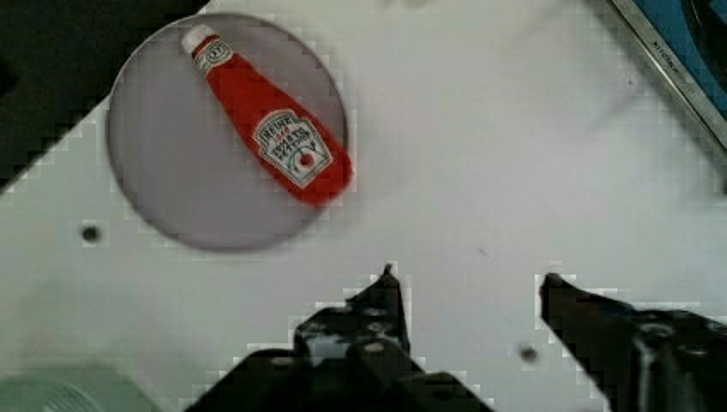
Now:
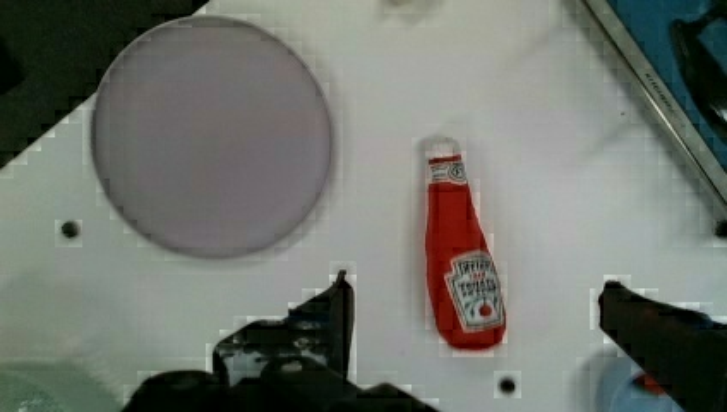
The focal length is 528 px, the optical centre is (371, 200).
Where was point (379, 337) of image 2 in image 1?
hidden
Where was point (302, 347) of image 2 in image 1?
on the gripper
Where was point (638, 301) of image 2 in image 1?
on the gripper
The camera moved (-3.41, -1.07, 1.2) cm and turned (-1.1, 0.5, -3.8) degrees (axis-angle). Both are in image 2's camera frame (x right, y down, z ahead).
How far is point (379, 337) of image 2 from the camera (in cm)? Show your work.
Match in image 1: hidden, so can't triangulate
Depth by eye ≈ 54.0 cm
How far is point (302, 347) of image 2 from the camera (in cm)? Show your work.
Match in image 1: it moves with the camera, so can't triangulate
Depth by eye ≈ 11.2 cm
